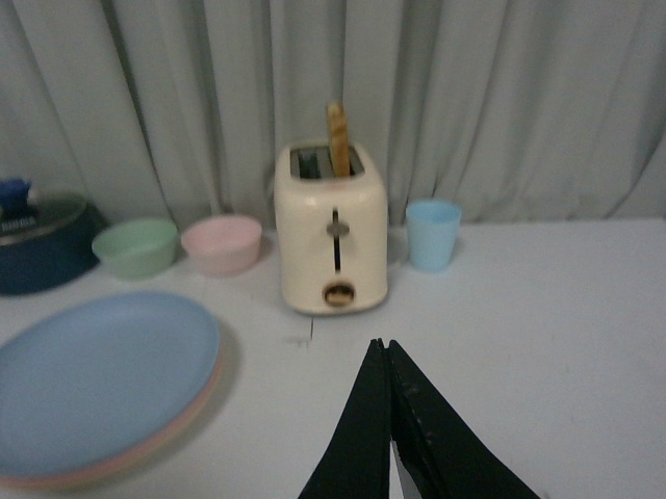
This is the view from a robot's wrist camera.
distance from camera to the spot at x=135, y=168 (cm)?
62.5 cm.
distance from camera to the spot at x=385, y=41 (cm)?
52.4 cm.
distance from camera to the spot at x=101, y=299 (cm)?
49.7 cm.
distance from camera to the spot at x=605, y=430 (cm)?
37.0 cm.
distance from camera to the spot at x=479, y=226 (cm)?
70.9 cm.
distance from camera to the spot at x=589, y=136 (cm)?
61.8 cm.
